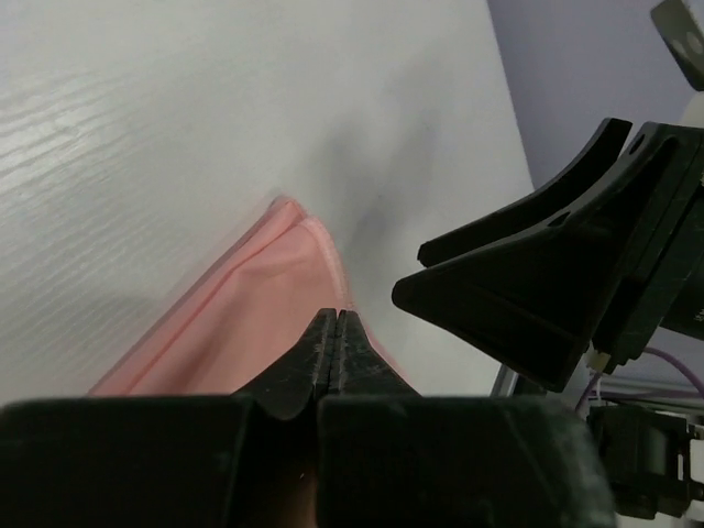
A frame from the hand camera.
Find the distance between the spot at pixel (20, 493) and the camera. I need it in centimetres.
3.0
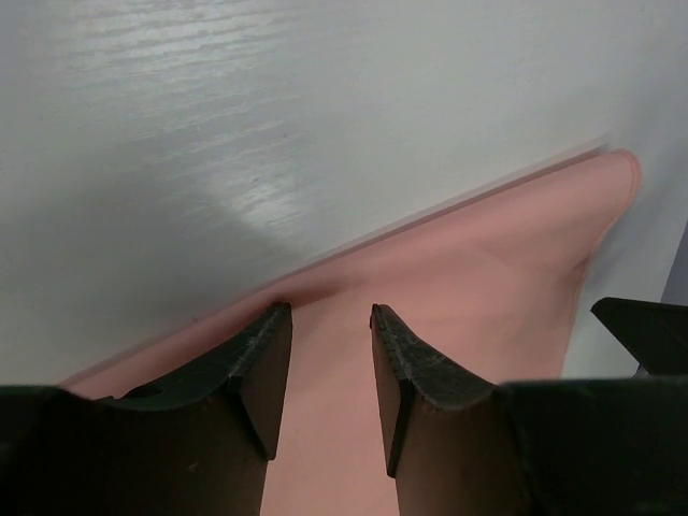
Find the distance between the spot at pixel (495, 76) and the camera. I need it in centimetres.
17.1
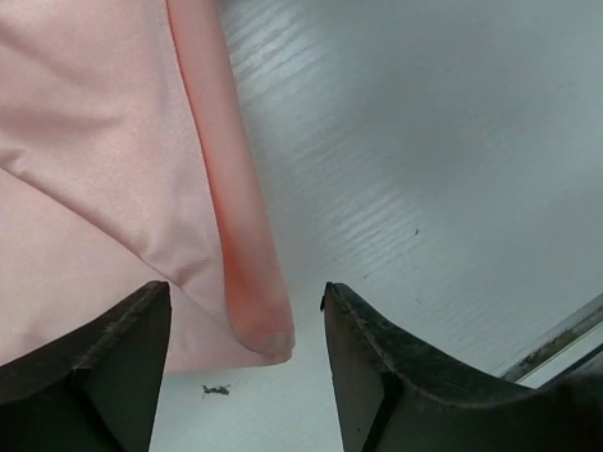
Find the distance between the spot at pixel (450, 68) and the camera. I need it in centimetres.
22.3
